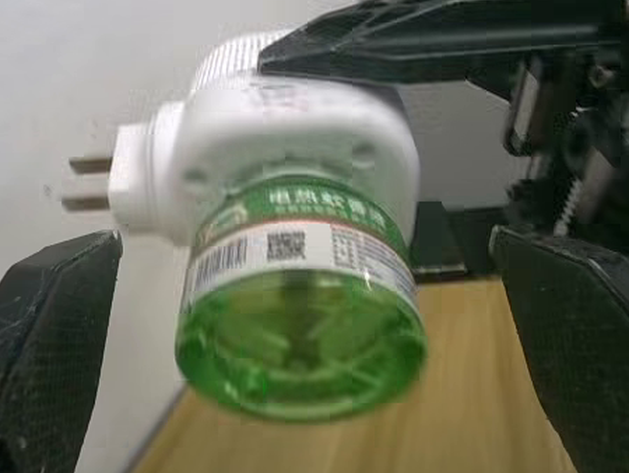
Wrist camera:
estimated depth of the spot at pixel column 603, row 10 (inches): 4.3
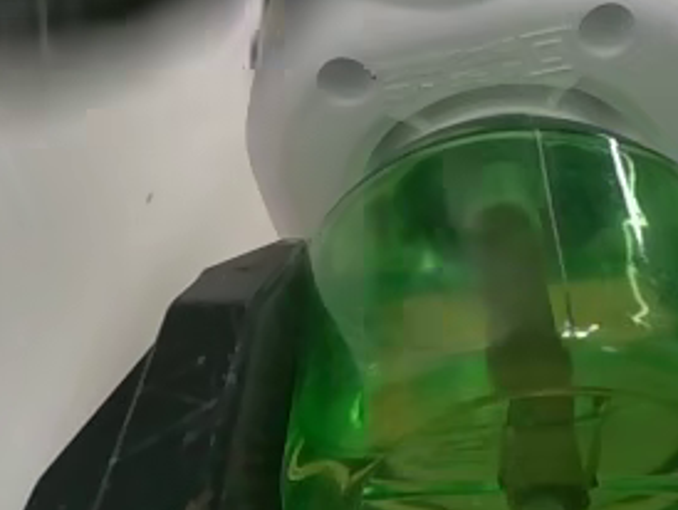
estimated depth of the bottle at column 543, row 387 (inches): 2.8
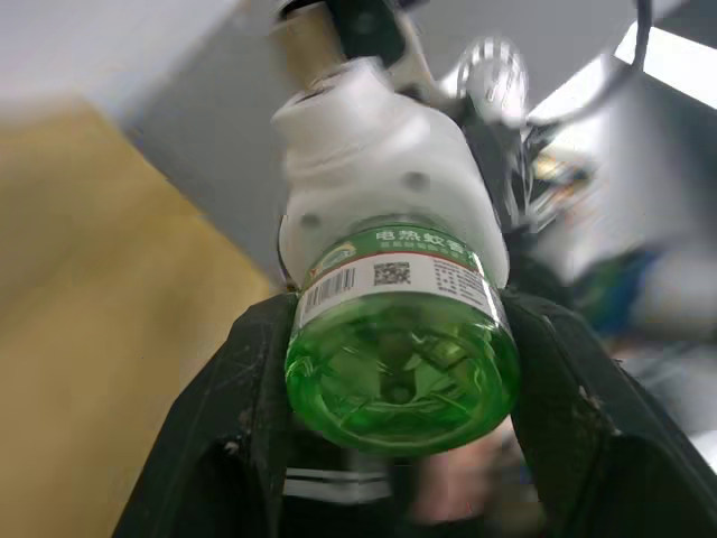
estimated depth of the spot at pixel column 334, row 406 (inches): 3.1
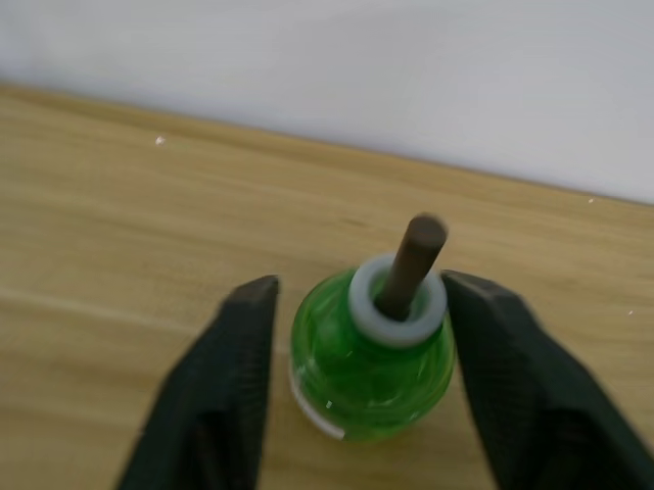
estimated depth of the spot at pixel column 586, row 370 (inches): 2.6
